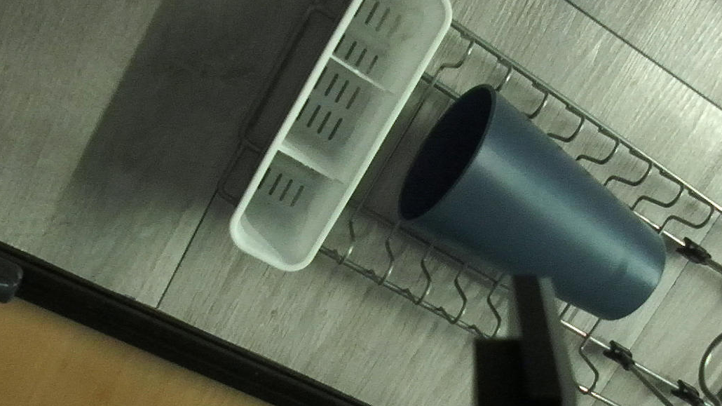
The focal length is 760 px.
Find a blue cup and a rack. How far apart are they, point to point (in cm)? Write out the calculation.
Blue cup: at (502, 195), depth ≈ 38.7 cm
Rack: at (451, 287), depth ≈ 51.1 cm
Offset in the image plane ≈ 5.2 cm
Depth offset = 51.1 − 38.7 = 12.4 cm
Straight-line distance = √(offset in the image plane² + depth offset²) = √(5.2² + 12.4²) = 13.4 cm
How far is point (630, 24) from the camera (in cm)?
47.5
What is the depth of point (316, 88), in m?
0.43
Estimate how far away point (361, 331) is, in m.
0.51
